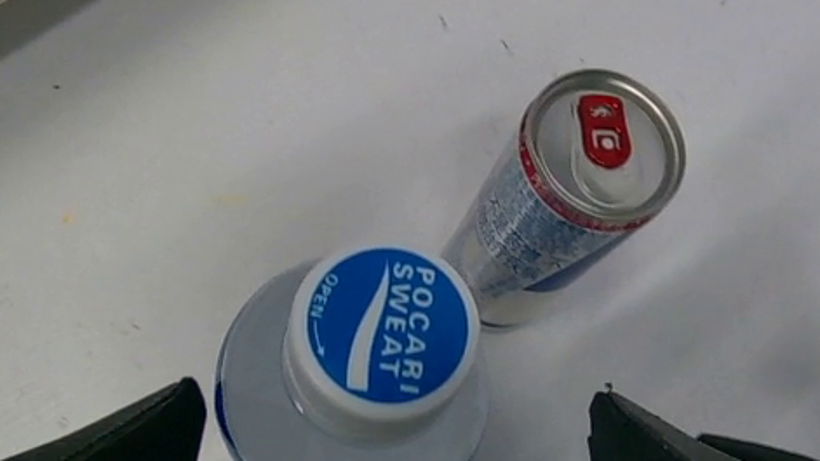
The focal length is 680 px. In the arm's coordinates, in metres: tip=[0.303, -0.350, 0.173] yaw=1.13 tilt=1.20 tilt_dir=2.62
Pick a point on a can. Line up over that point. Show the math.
Can: at (591, 166)
Where the gripper would land: (393, 403)
Gap right in the picture ~ 0.061 m
Gap up in the picture ~ 0.079 m
Picture right, in the arm's axes = (cos(yaw), sin(yaw)) = (cos(1.13), sin(1.13)) = (0.427, 0.904)
Picture up, in the arm's axes = (-sin(yaw), cos(yaw)) = (-0.904, 0.427)
Move = gap right * picture right + gap up * picture up = 0.061 * (0.427, 0.904) + 0.079 * (-0.904, 0.427) = (-0.045, 0.089) m
Target = tip + move = (0.303, -0.350) + (-0.045, 0.089) = (0.258, -0.261) m
Length of the move = sqrt((-0.045)**2 + 0.089**2) = 0.100 m
Already lined up (within 0.02 m)? 0.100 >= 0.02, so no
